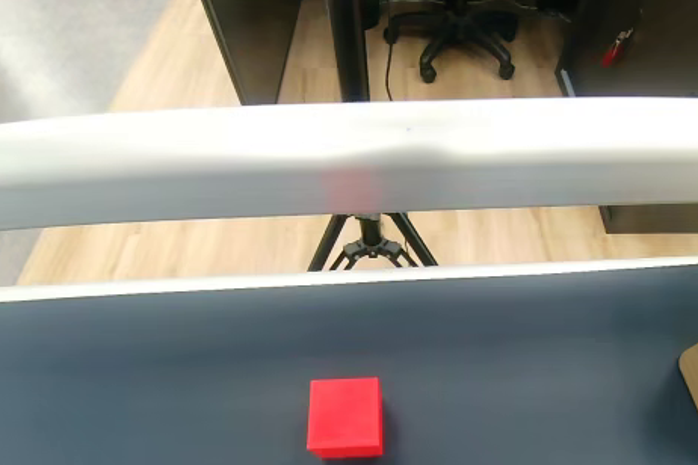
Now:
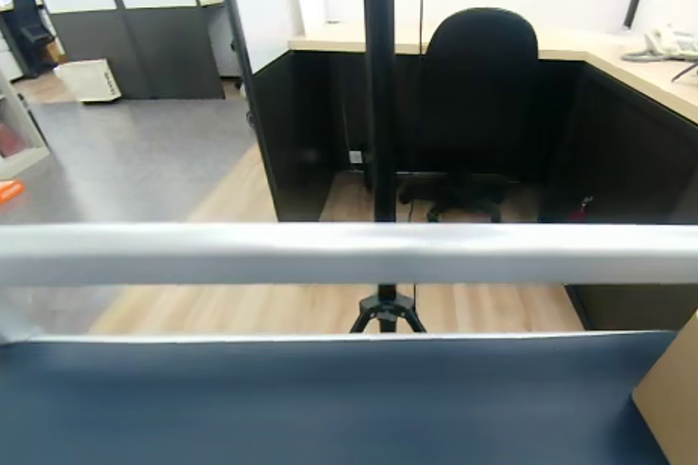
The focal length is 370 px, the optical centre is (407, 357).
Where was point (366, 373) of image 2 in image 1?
[325, 339]
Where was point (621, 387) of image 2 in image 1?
[667, 348]
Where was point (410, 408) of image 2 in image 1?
[385, 388]
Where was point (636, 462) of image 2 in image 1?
[676, 455]
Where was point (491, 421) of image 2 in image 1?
[492, 404]
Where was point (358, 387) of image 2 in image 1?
[316, 360]
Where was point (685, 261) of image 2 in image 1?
out of view
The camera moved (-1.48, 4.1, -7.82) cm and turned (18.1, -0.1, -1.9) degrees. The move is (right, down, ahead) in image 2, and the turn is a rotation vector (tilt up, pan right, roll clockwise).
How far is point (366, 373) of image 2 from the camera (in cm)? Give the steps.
Match in image 1: (325, 339)
Lens distortion: small
Without the rotation = (325, 339) rotated by (-18.1, 0.1, 1.9) degrees = (322, 455)
Shift in y = 455 - 373 = 82 px
Pixels from centre = 455 - 357 = 98 px
Depth = (focal length * move down - pixels from centre * move ahead) / shift = (370 * 4.1 - 98 * (-7.82)) / 82 = (1517 - (-766.36)) / 82 = 2283.36 / 82 = 27.8 cm
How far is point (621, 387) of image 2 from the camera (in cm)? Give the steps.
Match in image 1: (667, 348)
Lens distortion: small
Without the rotation = (667, 348) rotated by (-18.1, 0.1, 1.9) degrees = (679, 477)
Shift in y = 477 - 387 = 90 px
Pixels from centre = 477 - 357 = 120 px
Depth = (focal length * move down - pixels from centre * move ahead) / shift = (370 * 4.1 - 120 * (-7.82)) / 90 = (1517 - (-938.4)) / 90 = 2455.4 / 90 = 27.3 cm
